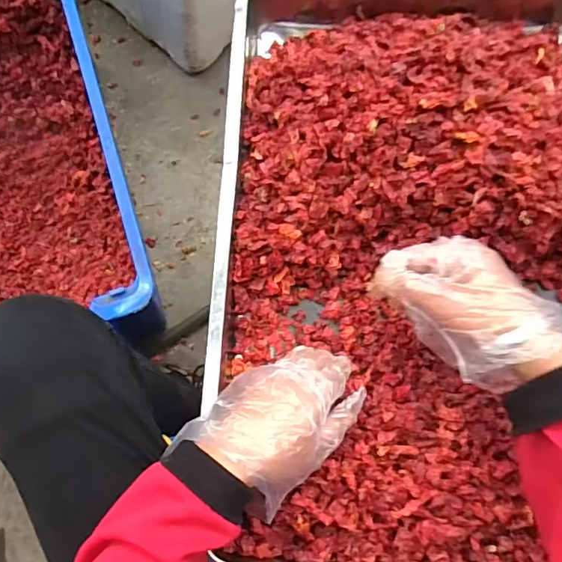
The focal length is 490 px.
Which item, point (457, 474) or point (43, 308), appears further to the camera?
point (457, 474)

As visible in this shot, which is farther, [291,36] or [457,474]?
[291,36]

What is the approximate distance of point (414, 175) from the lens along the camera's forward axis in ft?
1.537

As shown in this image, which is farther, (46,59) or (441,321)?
(46,59)

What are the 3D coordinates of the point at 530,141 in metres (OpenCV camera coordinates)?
(0.205, -0.113, 0.488)

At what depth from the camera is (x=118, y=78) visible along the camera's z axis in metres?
1.027

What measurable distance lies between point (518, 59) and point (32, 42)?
0.729 m

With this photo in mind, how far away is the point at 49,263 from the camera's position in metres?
0.848

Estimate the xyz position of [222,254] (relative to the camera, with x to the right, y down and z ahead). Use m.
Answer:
(-0.058, -0.021, 0.458)

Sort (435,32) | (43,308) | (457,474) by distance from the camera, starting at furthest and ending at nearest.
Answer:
(435,32) > (457,474) > (43,308)

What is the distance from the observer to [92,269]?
0.788 m

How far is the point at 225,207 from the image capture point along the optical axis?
474 millimetres

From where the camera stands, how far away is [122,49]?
1.040 metres

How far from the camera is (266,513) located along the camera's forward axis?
0.351 m

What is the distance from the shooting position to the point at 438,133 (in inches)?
18.57

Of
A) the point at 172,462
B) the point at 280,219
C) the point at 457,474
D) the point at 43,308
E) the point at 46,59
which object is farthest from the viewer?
the point at 46,59

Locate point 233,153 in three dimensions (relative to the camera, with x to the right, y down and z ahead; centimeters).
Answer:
(-5.2, -11.9, 49.6)

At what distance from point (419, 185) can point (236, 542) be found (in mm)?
347

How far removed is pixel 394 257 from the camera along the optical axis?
41.6 cm

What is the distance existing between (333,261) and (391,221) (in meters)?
0.061

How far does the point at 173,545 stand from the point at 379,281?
25.7 cm

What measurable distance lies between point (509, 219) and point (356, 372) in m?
0.186

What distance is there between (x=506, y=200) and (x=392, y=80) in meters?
0.147
